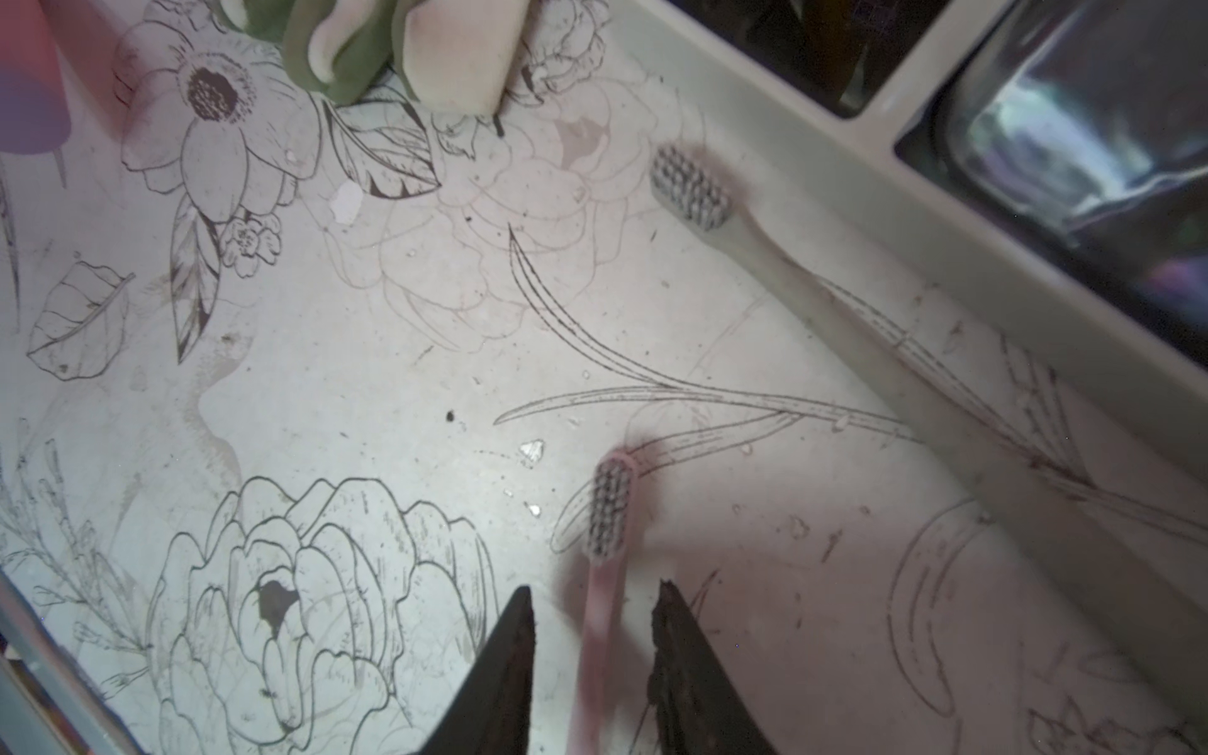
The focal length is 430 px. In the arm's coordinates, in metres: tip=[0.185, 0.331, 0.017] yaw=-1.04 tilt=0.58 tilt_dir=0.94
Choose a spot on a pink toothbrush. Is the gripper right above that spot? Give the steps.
Pink toothbrush: at (602, 601)
Spot straight below the gripper: (602, 600)
Offset right in the picture: about 0.000 m
Offset up in the picture: about 0.000 m
Picture right, in the arm's axes = (cos(yaw), sin(yaw)) = (cos(-1.04), sin(-1.04)) = (0.506, -0.862)
Picture up, in the arm's axes = (-sin(yaw), cos(yaw)) = (0.862, 0.506)
Move = offset right * picture right + offset up * picture up = 0.000 * (0.506, -0.862) + 0.000 * (0.862, 0.506) = (0.000, 0.000) m
Goal = tip + move = (0.185, 0.331) + (0.000, 0.000) = (0.185, 0.331) m
Length of the move = sqrt(0.000^2 + 0.000^2) = 0.000 m
Lined up (within 0.02 m)? 0.000 < 0.02, so yes
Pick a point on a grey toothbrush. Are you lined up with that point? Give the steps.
Grey toothbrush: at (833, 325)
Spot straight below the gripper: (602, 600)
Offset right in the picture: about 0.050 m
Offset up in the picture: about 0.060 m
Picture right, in the arm's axes = (cos(yaw), sin(yaw)) = (cos(-1.04), sin(-1.04)) = (0.506, -0.862)
Picture up, in the arm's axes = (-sin(yaw), cos(yaw)) = (0.862, 0.506)
Move = offset right * picture right + offset up * picture up = 0.050 * (0.506, -0.862) + 0.060 * (0.862, 0.506) = (0.077, -0.013) m
Goal = tip + move = (0.185, 0.331) + (0.077, -0.013) = (0.262, 0.318) m
Length of the move = sqrt(0.077^2 + (-0.013)^2) = 0.078 m
Lined up (within 0.02 m)? 0.078 >= 0.02, so no
